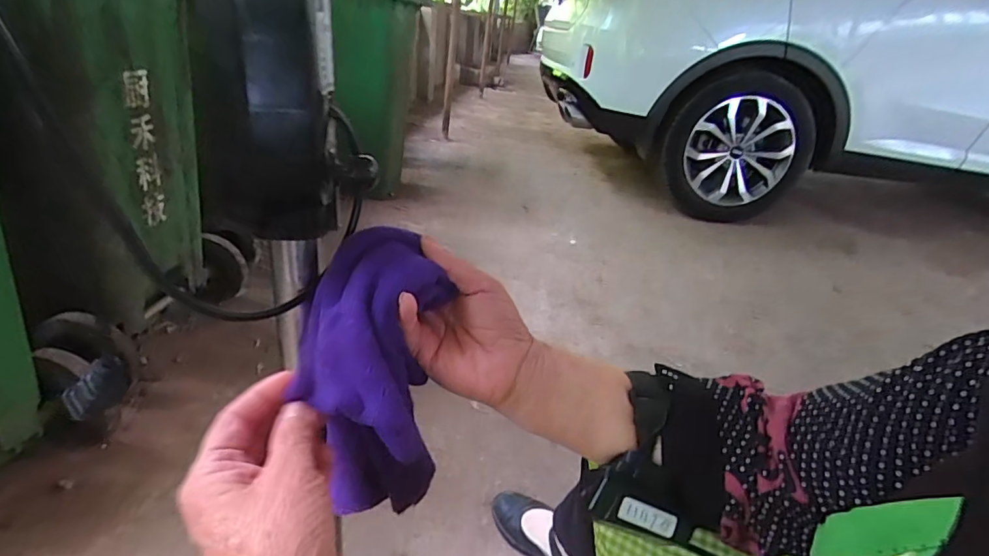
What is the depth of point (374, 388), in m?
0.288
